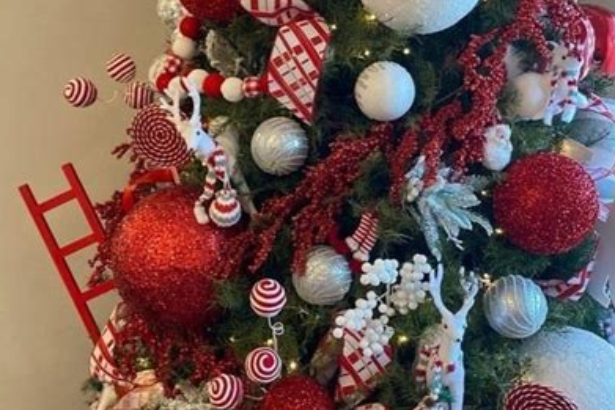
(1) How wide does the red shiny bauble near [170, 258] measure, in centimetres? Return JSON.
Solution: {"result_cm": 20.3}
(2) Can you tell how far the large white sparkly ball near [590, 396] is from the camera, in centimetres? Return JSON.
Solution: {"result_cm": 187.7}
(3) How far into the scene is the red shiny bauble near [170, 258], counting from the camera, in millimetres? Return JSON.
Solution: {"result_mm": 1899}
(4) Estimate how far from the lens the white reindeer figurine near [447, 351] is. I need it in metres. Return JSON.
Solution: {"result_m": 1.852}
